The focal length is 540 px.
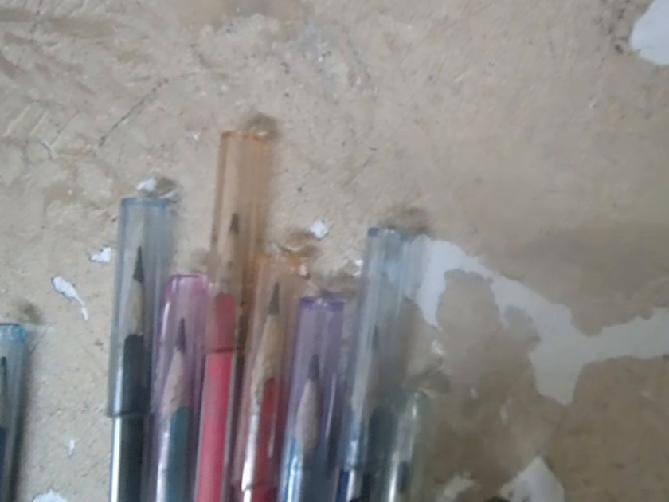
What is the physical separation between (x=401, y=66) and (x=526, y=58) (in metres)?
0.028

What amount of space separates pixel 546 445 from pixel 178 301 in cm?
8.5

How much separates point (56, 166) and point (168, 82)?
0.120 feet

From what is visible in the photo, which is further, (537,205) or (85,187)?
(85,187)

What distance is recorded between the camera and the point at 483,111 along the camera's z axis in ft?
0.370

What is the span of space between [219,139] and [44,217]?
5.2 cm

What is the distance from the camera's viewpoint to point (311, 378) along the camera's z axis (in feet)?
0.388

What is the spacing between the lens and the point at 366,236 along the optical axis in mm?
116

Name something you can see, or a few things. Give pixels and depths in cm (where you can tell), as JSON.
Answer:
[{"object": "protective cover", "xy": [242, 197], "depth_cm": 12.7}, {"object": "clear-capped red pencil", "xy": [400, 469]}]

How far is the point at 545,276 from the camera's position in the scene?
0.108 m

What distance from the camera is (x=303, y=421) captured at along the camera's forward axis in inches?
4.62

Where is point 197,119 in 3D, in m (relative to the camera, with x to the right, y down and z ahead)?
(-0.032, -0.030, 0.137)

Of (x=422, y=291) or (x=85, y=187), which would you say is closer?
(x=422, y=291)

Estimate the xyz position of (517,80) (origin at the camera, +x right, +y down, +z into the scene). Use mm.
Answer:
(40, -35, 110)

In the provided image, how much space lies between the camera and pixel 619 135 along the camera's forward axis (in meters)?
0.103

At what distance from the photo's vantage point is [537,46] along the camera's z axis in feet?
0.358

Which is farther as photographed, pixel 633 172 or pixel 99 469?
pixel 99 469

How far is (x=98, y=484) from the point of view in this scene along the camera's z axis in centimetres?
14.4
